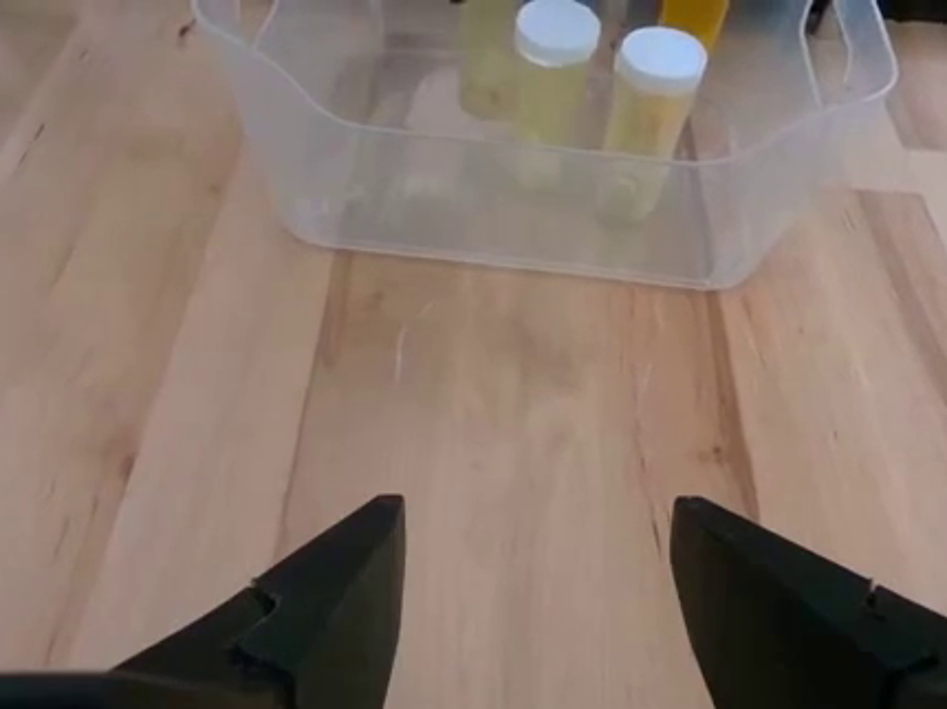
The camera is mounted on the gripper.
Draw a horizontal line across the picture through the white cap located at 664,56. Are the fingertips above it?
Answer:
No.
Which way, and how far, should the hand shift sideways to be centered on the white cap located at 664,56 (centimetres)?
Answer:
Right: 4.6 cm.
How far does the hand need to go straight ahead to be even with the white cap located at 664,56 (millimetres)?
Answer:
145 mm.
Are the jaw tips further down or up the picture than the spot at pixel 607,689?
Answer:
Up.
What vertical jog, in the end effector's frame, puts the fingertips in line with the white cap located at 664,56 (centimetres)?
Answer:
Up: 7.8 cm.
